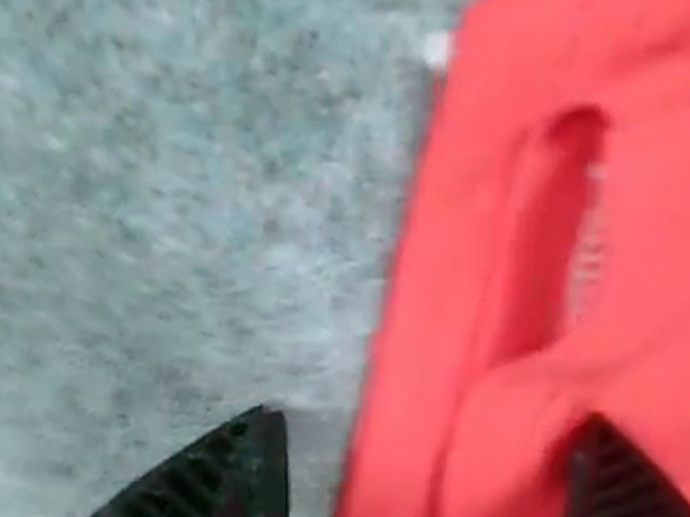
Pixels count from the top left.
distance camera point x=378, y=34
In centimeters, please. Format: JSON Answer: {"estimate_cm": 9.5}
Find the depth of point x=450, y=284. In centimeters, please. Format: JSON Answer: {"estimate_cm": 10.7}
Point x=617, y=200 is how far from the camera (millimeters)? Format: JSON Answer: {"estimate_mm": 102}
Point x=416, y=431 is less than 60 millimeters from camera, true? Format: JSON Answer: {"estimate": false}
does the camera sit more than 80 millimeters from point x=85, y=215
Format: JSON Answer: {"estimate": true}
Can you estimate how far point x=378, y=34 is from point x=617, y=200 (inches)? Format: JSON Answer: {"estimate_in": 1.3}
